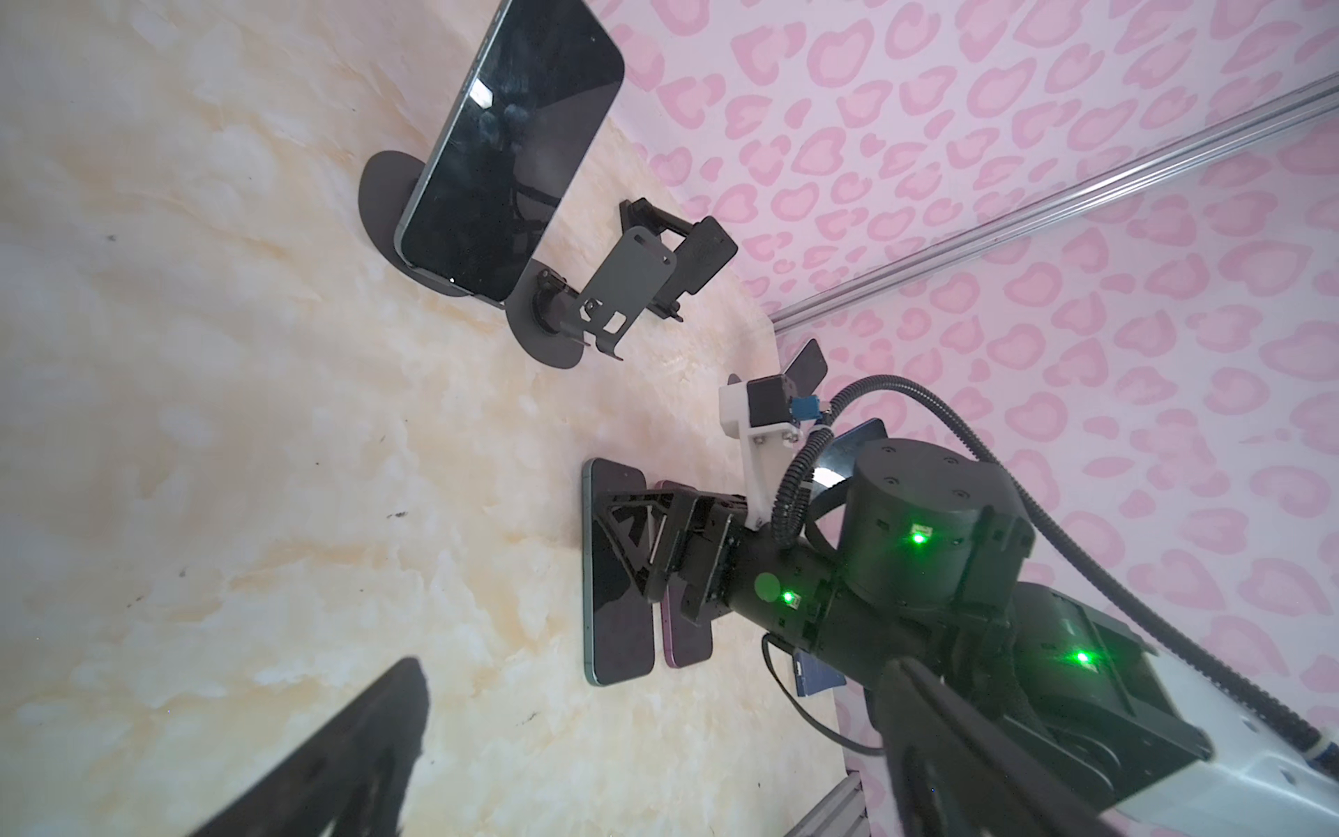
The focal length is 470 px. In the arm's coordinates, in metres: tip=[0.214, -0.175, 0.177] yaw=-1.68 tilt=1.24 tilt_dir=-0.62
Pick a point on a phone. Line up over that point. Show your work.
Phone: pixel (537, 94)
Where the gripper would land: (274, 696)
Gap right in the image ≈ -0.010 m (measured in the arm's xy plane; from this camera angle, the point appears right of the landing spot)
Gap up in the image ≈ 0.245 m
Image right, in the arm's axes = (cos(yaw), sin(yaw)) = (cos(-1.68), sin(-1.68)) = (-0.109, -0.994)
Image up, in the arm's axes = (-sin(yaw), cos(yaw)) = (0.994, -0.109)
Move = gap right × image right + gap up × image up = -0.010 × (-0.109, -0.994) + 0.245 × (0.994, -0.109) = (0.245, -0.017) m
New position = tip + move = (0.214, -0.175) + (0.245, -0.017) = (0.459, -0.192) m
Distance to move = √(0.245² + (-0.017)²) = 0.246 m
Already lined up (within 0.02 m)? 0.246 ≥ 0.02, so no
